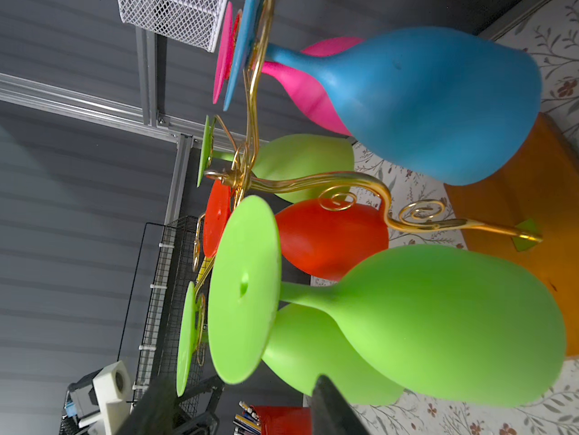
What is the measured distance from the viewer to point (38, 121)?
0.634 m

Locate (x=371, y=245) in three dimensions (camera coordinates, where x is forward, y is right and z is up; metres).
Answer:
(0.298, 0.074, -0.024)

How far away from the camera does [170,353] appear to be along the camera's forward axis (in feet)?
2.148

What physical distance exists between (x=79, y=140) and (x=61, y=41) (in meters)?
0.225

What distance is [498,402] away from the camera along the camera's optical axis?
0.175 metres

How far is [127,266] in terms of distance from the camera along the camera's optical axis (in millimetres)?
659

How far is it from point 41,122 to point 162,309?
0.496m

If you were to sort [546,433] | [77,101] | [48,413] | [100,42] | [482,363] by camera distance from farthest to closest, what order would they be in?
1. [77,101]
2. [48,413]
3. [100,42]
4. [546,433]
5. [482,363]

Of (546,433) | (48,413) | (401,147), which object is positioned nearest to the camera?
(401,147)

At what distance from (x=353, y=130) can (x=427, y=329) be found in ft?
0.390

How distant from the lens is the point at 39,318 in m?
0.571

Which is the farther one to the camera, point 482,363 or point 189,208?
point 189,208

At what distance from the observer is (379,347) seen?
15.5cm

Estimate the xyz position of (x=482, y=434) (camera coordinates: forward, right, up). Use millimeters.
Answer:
(371, 208, -223)

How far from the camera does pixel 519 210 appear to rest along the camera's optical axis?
355mm

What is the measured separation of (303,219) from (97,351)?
595 mm

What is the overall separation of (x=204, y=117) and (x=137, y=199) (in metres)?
0.247

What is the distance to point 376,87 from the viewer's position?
0.184 metres

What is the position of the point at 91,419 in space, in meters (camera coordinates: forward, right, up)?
(0.262, -0.187, -0.178)

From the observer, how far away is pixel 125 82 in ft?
1.993

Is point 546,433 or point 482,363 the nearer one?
point 482,363

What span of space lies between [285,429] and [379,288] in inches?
20.99
